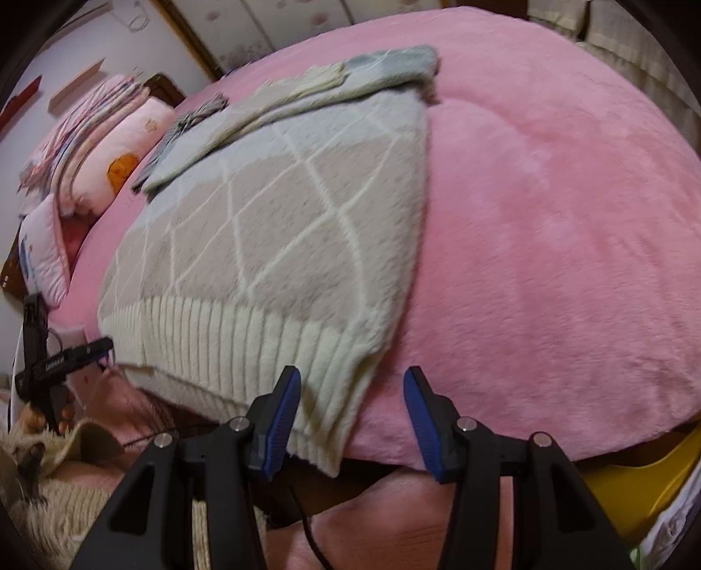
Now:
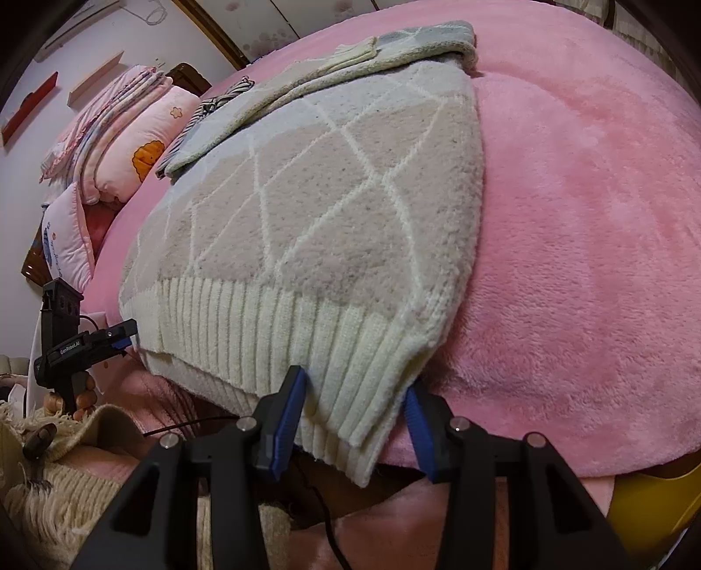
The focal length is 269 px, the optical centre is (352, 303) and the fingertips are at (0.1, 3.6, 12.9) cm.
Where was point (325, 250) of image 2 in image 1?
[289, 274]
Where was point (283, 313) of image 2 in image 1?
[254, 328]
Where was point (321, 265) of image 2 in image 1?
[286, 288]
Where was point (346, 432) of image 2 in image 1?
[312, 429]
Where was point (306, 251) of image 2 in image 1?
[274, 275]
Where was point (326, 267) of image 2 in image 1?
[290, 289]
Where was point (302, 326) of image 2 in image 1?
[270, 339]
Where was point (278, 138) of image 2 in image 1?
[249, 167]
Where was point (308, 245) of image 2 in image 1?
[276, 270]
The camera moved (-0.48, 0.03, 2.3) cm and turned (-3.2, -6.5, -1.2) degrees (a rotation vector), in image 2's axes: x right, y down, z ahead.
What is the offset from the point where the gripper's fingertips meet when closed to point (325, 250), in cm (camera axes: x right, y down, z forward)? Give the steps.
Match in image 1: (289, 274)
Lens distortion: small
With the camera's turn undone = (289, 274) rotated by (3.2, 6.5, 1.2) degrees = (321, 258)
Parallax in y = 258 − 250 = 8 px, too small to triangulate
Estimated depth ≈ 11.9 cm
Right of the camera = (x − centre x) × depth ÷ focal length = (325 − 352) × 11.9 ÷ 269 = -1.2 cm
Down from the camera = (y − centre y) × depth ÷ focal length = (250 − 303) × 11.9 ÷ 269 = -2.3 cm
Offset = (right, down, depth) − fingertips = (-1.2, -2.3, 11.9) − (0.1, 3.6, 12.9) = (-1.3, -5.9, -1.0) cm
Is that point where the fingertips would close? no
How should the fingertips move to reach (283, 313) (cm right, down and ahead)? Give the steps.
Match in image 1: (254, 328)
Lens distortion: small
With the camera's turn undone = (254, 328) rotated by (3.2, 6.5, 1.2) degrees = (287, 311)
Parallax in x = 287 − 283 = 4 px, too small to triangulate
Estimated depth ≈ 12.2 cm
Right of the camera = (x − centre x) × depth ÷ focal length = (283 − 352) × 12.2 ÷ 269 = -3.1 cm
Down from the camera = (y − centre y) × depth ÷ focal length = (313 − 303) × 12.2 ÷ 269 = 0.5 cm
Offset = (right, down, depth) − fingertips = (-3.1, 0.5, 12.2) − (0.1, 3.6, 12.9) = (-3.2, -3.1, -0.7) cm
Is that point where the fingertips would close? no
